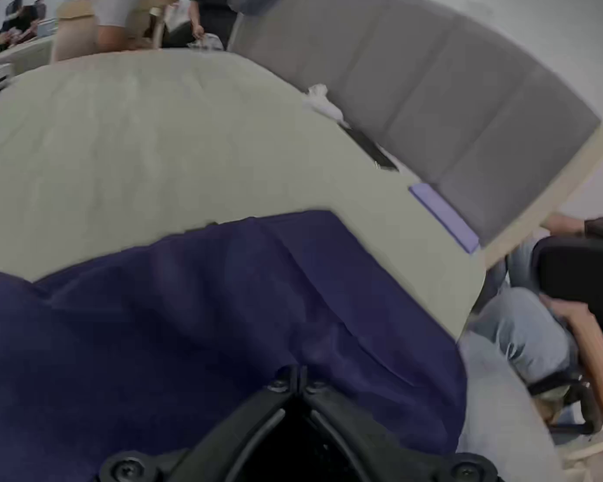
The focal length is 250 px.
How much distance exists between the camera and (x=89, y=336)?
106 mm

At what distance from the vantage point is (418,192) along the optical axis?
1.396ft

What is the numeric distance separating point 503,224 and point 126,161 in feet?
1.982

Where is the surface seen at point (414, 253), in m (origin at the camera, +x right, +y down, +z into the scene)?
(0.141, 0.013, 0.289)

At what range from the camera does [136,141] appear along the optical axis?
247mm

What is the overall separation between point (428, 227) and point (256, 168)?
265mm

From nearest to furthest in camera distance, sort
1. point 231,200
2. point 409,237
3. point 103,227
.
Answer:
point 103,227, point 231,200, point 409,237

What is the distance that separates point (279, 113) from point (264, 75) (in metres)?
0.331

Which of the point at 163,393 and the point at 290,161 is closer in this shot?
the point at 163,393

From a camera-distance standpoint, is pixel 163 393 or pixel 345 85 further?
pixel 345 85

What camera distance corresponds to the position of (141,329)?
0.123m

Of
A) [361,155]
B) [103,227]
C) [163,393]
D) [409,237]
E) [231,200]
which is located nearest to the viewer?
[163,393]

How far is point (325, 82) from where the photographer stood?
567mm

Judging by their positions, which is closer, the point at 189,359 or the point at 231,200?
the point at 189,359

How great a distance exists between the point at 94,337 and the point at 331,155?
0.377m

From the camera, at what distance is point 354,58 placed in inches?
19.09

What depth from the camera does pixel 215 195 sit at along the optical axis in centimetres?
23.2

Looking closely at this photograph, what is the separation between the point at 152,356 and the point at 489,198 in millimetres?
548

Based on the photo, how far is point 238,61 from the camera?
706mm

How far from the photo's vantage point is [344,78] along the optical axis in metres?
0.526

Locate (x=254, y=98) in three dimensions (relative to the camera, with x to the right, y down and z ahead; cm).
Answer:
(-9.6, -30.1, 46.2)

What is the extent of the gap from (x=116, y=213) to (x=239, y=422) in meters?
0.199

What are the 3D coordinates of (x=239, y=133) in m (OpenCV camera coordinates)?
(-0.088, -0.155, 0.330)
